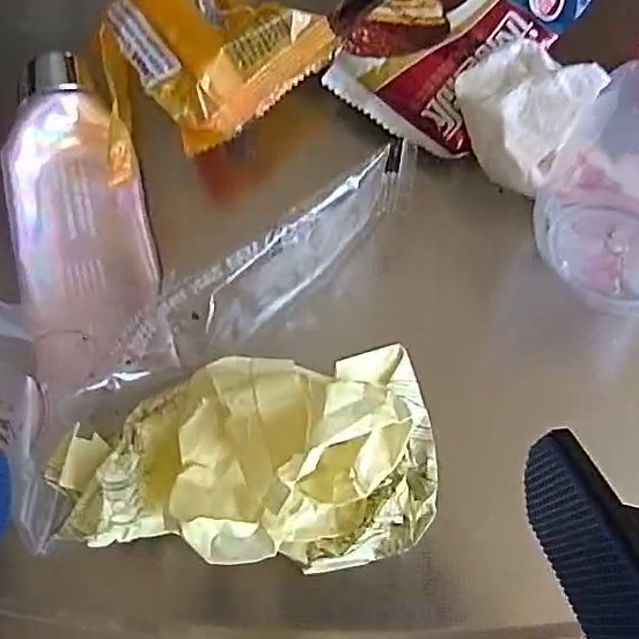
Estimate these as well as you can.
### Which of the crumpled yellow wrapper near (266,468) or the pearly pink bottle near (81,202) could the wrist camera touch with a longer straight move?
the pearly pink bottle

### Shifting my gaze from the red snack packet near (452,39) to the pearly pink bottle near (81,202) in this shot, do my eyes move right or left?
left

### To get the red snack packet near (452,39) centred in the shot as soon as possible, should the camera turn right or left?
right

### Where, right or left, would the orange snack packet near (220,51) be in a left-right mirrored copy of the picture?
right

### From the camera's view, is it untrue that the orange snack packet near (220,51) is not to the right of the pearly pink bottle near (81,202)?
yes

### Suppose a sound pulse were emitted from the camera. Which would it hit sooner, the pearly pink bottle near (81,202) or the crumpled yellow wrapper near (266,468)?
the crumpled yellow wrapper

